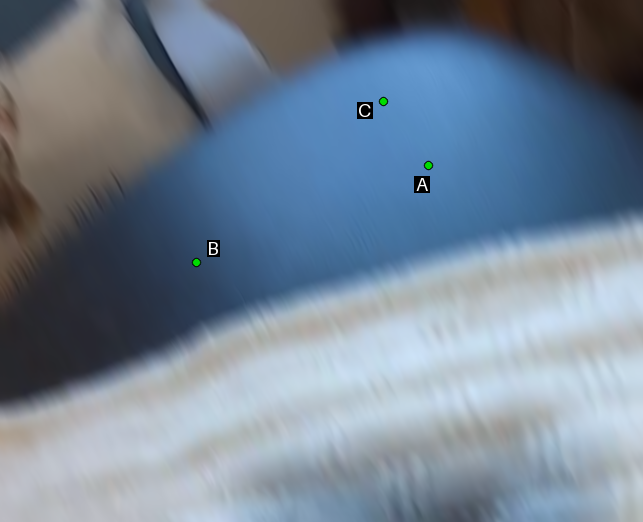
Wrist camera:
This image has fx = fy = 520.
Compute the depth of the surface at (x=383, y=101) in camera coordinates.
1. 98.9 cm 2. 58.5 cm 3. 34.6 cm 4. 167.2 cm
3
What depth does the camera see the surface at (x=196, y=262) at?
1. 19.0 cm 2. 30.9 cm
2
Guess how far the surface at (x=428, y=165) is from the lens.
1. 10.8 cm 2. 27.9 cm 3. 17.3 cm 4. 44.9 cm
2
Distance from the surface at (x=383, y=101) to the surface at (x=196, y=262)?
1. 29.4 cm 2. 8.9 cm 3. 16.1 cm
3
